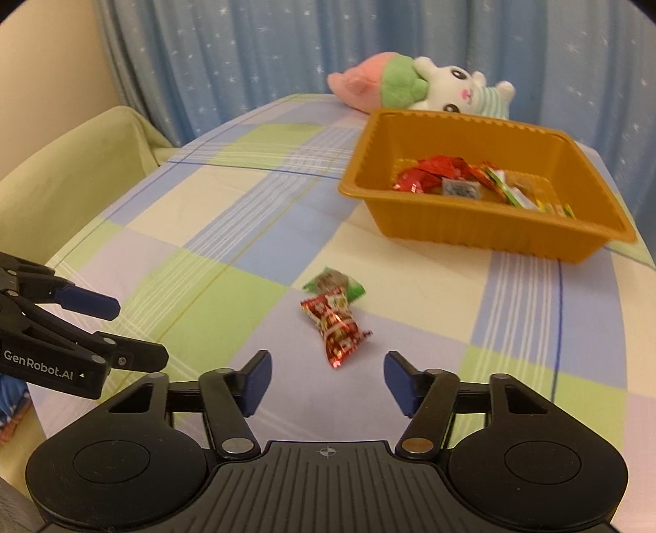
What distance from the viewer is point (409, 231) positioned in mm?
265

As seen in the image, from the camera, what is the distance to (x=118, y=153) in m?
1.01

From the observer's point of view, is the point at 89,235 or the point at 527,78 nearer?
the point at 89,235

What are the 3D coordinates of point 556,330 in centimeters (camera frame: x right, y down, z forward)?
(17.9, 3.6, 19.0)

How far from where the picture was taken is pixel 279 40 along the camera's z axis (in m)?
0.69

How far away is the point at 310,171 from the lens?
390mm

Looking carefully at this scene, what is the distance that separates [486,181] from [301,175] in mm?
231

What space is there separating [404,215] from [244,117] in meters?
0.57

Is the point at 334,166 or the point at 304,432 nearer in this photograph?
the point at 304,432

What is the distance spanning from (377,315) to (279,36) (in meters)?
0.88

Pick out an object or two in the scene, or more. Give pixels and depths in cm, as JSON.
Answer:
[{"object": "green-wrapped candy", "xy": [334, 283], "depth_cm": 23.1}, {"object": "red-wrapped candy", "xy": [336, 328], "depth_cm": 20.1}, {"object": "orange tray", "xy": [484, 238], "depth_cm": 24.2}, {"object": "table", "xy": [230, 254], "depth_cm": 29.3}]

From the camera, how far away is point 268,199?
355 millimetres

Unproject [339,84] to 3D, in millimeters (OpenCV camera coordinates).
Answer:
(26, -415, 545)

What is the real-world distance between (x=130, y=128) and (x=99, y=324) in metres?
1.23

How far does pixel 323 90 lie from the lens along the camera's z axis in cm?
74.4

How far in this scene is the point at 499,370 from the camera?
17.9cm

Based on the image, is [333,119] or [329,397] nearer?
[329,397]

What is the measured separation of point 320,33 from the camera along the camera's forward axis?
0.62 metres
